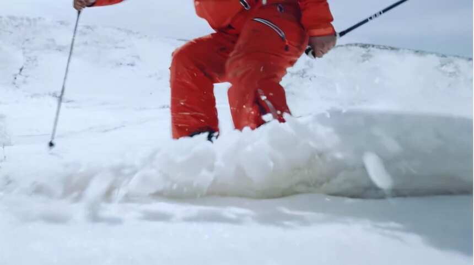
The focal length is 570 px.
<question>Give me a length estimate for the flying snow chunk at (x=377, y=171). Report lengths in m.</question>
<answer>0.197</answer>
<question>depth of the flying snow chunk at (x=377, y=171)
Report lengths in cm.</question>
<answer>261.5</answer>
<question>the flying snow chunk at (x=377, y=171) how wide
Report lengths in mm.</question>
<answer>83</answer>
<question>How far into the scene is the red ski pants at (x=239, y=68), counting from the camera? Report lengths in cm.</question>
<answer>329.9</answer>
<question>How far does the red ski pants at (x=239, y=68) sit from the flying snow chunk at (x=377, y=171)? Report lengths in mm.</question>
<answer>1075</answer>
